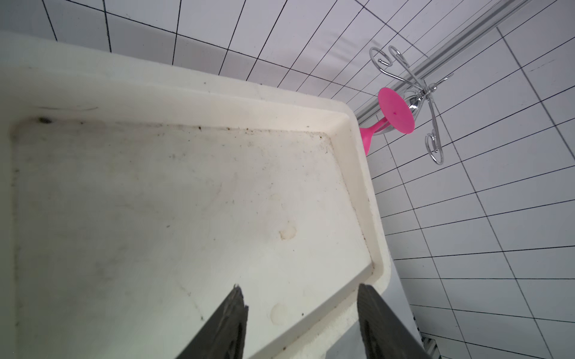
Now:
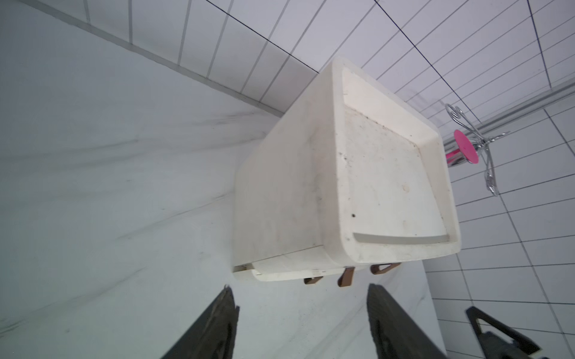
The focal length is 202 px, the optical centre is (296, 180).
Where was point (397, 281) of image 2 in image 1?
hidden
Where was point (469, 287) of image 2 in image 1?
[428, 244]
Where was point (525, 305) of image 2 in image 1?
[481, 256]
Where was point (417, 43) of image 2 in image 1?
out of view
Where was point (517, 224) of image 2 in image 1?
[471, 173]
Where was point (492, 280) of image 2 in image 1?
[449, 235]
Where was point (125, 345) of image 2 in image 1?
out of view
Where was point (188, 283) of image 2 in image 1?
out of view
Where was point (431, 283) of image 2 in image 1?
[394, 245]
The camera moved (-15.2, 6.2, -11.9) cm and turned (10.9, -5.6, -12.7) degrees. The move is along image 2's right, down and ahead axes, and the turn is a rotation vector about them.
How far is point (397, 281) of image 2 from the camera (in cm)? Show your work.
In image 1: hidden, so can't triangulate
Depth by eye ≈ 59.9 cm
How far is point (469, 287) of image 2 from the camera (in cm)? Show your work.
In image 1: (428, 244)
Lens distortion: small, but non-square pixels can throw off triangulation
Depth by eye ≈ 63.4 cm
